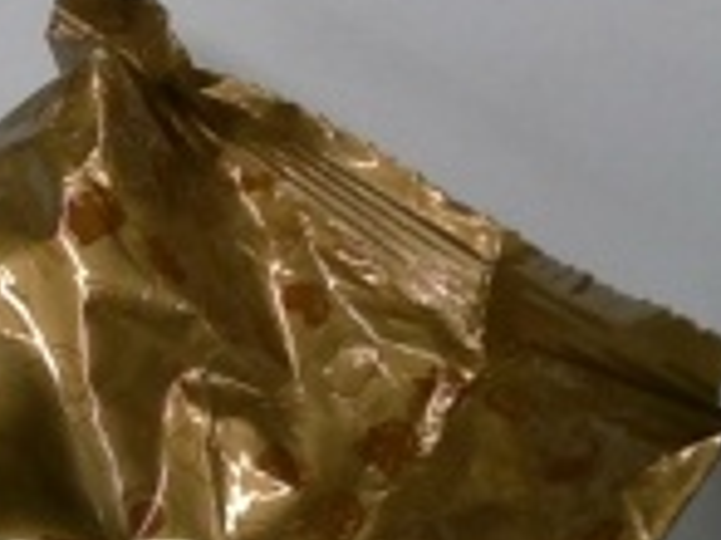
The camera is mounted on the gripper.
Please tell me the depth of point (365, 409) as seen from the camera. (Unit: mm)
99mm.
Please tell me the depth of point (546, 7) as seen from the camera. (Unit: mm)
140mm.
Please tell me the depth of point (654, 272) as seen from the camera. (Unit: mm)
121mm.
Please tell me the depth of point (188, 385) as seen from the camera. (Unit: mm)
100mm.
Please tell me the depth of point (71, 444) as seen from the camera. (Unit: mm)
92mm.
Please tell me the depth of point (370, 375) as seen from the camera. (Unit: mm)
101mm.
